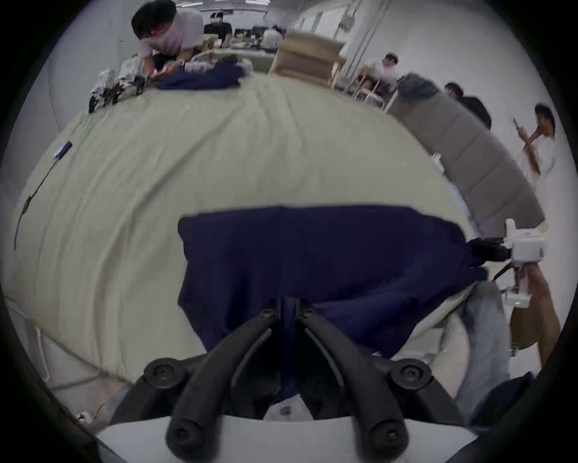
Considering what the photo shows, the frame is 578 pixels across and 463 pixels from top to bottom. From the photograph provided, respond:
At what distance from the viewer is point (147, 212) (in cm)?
17.5

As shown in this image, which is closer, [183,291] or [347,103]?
[183,291]

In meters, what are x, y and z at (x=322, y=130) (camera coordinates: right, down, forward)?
(0.085, -0.260, 0.383)

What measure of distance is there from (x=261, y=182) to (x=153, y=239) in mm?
167

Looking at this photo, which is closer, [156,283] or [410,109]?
[156,283]

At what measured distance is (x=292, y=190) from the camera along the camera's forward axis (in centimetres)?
25.1

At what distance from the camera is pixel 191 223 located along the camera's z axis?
0.180 meters

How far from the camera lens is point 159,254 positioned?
0.159 metres

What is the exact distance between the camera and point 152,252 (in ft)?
0.514

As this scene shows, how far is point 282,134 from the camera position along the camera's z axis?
0.321m

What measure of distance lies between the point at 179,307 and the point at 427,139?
1170mm

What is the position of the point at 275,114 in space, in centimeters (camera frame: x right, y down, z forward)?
(-3.4, -29.5, 36.4)

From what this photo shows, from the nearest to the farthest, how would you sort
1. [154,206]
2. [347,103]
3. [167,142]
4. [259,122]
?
[154,206], [167,142], [259,122], [347,103]

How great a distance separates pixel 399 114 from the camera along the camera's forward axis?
787 millimetres

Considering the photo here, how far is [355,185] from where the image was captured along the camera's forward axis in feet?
0.991

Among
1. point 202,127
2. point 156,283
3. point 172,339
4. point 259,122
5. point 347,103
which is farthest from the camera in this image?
point 347,103

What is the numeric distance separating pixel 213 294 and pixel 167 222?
11.5cm

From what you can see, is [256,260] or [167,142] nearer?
[256,260]

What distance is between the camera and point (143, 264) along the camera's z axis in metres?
0.148

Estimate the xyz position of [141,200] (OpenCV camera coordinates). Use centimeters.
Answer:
(-20.7, -4.4, 17.9)

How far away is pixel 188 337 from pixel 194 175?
0.691ft

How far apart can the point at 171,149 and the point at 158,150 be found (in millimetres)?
26

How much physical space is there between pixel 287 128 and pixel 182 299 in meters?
0.375
